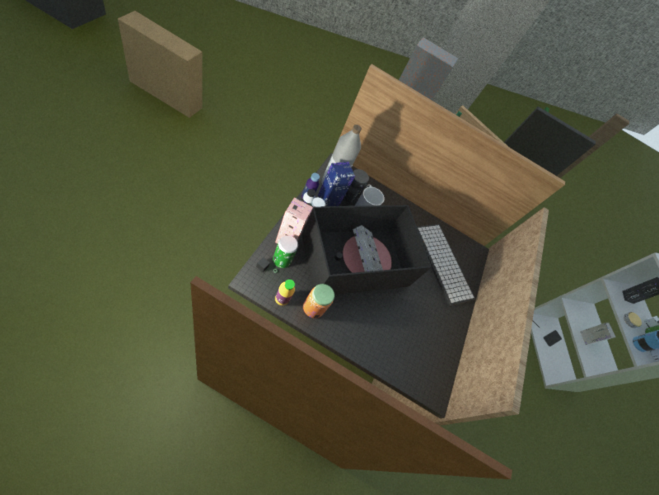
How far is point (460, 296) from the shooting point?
1417mm

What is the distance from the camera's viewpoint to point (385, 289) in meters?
1.35

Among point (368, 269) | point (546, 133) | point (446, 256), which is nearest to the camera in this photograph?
point (368, 269)

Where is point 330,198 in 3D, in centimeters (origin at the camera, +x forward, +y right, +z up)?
(140.1, 0.5, 18.9)

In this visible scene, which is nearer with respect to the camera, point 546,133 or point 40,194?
point 40,194

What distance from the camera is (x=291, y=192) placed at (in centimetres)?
258.9

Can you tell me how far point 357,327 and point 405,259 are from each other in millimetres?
334

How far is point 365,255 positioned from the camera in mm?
1286

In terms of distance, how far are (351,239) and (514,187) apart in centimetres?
69.5

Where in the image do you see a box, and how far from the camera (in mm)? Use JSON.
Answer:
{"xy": [367, 249], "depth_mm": 1288}

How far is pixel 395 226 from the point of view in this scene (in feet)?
4.73

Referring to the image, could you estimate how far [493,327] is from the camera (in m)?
1.22

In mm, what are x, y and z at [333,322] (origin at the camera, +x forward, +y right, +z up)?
(1228, 13, -253)

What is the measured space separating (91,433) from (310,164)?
2075 mm

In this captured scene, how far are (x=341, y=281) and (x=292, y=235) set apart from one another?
0.23 metres

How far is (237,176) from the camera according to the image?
2.52m

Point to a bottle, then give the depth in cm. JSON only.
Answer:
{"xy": [285, 292], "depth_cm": 112.6}

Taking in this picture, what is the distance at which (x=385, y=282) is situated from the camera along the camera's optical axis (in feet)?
4.21

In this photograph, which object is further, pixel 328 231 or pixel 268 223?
pixel 268 223

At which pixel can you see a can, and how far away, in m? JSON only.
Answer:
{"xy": [285, 251], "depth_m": 1.170}
